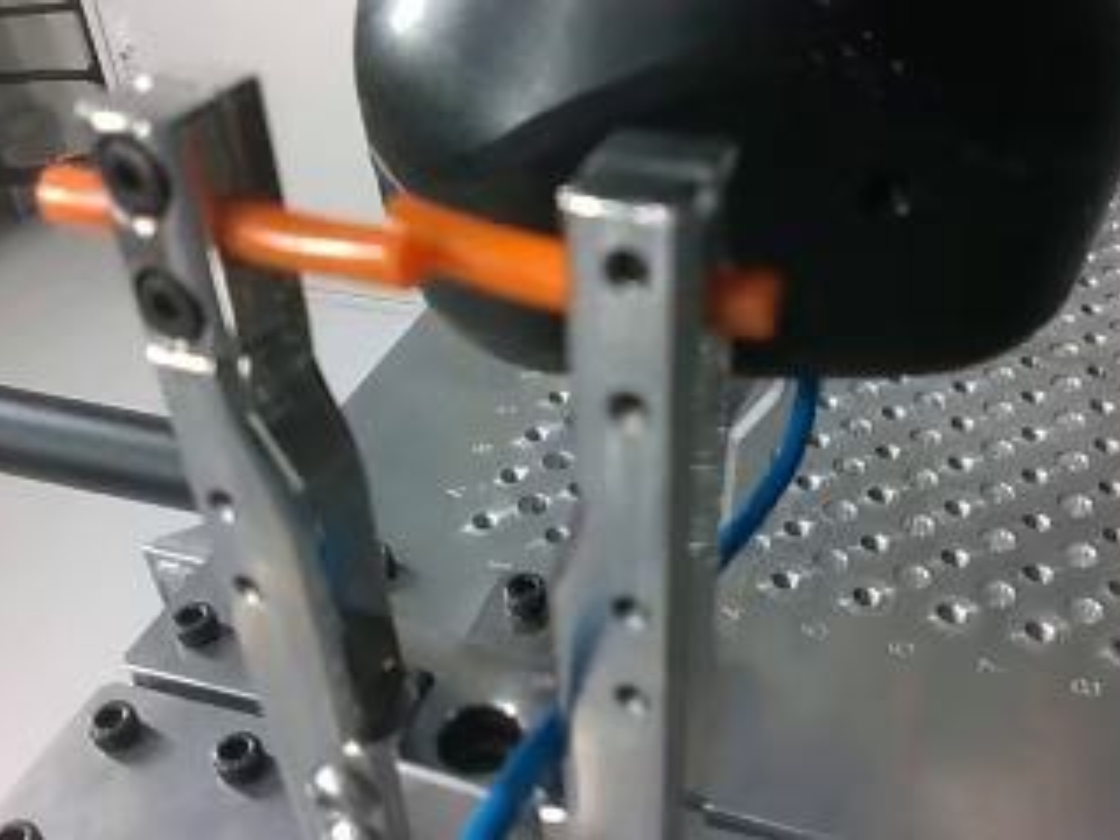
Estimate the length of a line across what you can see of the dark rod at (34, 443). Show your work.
True span ~ 3.0 cm
Opposite edges: (28, 478), (45, 393)
Span in the image = sqrt((45 - 28)**2 + (478 - 393)**2) = 87 px
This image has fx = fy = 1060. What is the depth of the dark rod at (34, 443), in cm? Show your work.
Depth = focal length * true span / span in the image = 1060 * 3.0 / 87 = 36.6 cm
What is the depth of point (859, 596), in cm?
26.2
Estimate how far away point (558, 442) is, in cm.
31.2
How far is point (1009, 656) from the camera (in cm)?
24.6
